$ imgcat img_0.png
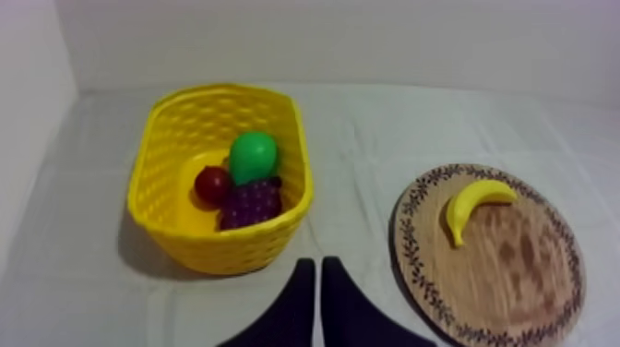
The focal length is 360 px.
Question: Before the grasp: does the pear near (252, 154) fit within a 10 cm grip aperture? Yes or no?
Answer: Yes.

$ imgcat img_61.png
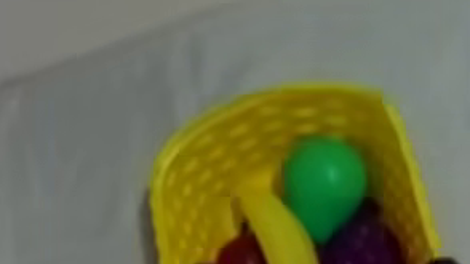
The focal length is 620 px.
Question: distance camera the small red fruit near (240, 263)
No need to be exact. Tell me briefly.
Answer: It's about 47 cm away.

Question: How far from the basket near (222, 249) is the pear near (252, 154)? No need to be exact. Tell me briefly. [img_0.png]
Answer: About 15 cm.

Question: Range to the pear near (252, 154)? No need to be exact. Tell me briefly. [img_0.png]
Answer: The camera is 42 cm from the pear near (252, 154).

